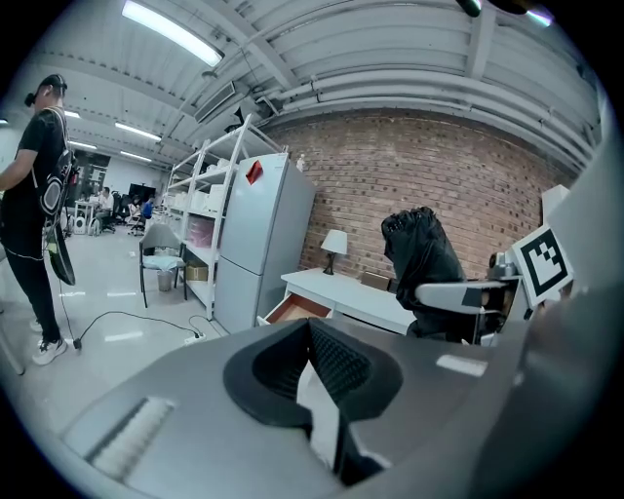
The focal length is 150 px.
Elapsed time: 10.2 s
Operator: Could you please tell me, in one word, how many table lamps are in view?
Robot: One
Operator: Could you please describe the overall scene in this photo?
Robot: This is a wide, fisheye view of an indoor workspace with a brick wall, exposed ceiling pipes and bright strip lights. A refrigerator, shelving and a white desk stand along the wall, while a person stands at the left and others are visible in the background. Parts of a gripper fill the foreground.
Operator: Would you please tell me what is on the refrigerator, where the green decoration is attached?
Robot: The decoration on the refrigerator is actually red, not green.
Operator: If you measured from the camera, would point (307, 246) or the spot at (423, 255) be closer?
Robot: The spot at (423, 255).
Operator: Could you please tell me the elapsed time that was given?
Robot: 10.2 seconds
